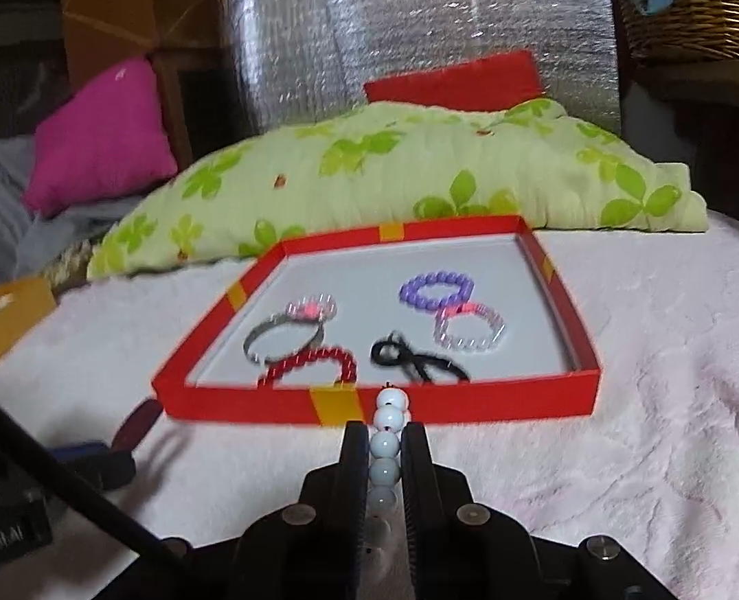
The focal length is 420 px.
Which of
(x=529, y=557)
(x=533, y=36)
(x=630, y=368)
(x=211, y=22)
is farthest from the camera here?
(x=211, y=22)

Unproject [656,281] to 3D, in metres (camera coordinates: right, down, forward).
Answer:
(0.263, -0.021, 0.322)

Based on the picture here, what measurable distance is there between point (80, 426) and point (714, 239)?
684 mm

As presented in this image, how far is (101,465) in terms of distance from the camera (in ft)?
0.49

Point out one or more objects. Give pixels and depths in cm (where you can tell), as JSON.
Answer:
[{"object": "white bead bracelet", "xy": [386, 444]}, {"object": "pale pink textured blanket", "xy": [715, 423], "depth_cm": 16.8}]

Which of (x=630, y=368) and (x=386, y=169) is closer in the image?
(x=630, y=368)

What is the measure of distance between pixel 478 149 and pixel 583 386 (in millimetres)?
344

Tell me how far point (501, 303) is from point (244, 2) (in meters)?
1.12

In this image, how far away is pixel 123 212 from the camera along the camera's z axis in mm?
748

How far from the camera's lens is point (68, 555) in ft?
0.51

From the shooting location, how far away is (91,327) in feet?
1.40

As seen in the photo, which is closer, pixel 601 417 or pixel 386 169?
pixel 601 417

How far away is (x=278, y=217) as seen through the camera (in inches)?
19.84

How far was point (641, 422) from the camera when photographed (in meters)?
0.19

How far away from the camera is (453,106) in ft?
2.87

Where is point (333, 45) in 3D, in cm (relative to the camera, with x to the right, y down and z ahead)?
(-9.5, -65.8, 94.4)

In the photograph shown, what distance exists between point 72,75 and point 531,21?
125.8 centimetres

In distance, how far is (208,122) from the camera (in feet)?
3.40
